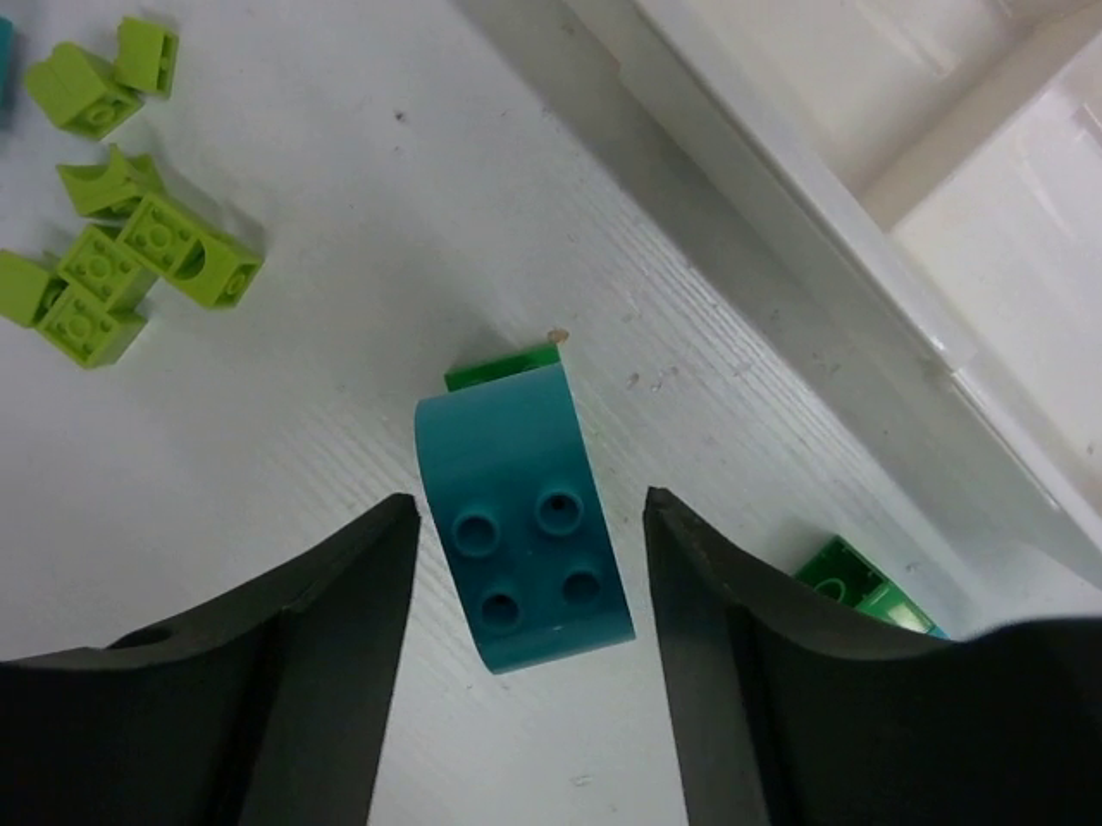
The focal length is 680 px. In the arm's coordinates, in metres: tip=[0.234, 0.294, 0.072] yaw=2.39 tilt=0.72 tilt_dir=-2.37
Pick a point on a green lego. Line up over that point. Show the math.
Green lego: at (71, 85)
Where the gripper would land: (530, 505)
Error right in the image ≈ -0.106 m
Error up in the image ≈ 0.096 m
Image right, in the arm's axes = (cos(yaw), sin(yaw)) = (cos(2.39), sin(2.39)) = (-0.731, 0.683)
Image up, in the arm's axes = (-sin(yaw), cos(yaw)) = (-0.683, -0.731)
Move = error right × image right + error up × image up = -0.106 × (-0.731, 0.683) + 0.096 × (-0.683, -0.731) = (0.012, -0.143) m
Goal = tip + move = (0.234, 0.294) + (0.012, -0.143) = (0.246, 0.151) m
Length of the move = √(0.012² + (-0.143)²) = 0.144 m
Lined up to begin with (within 0.02 m)? 0.144 ≥ 0.02, so no
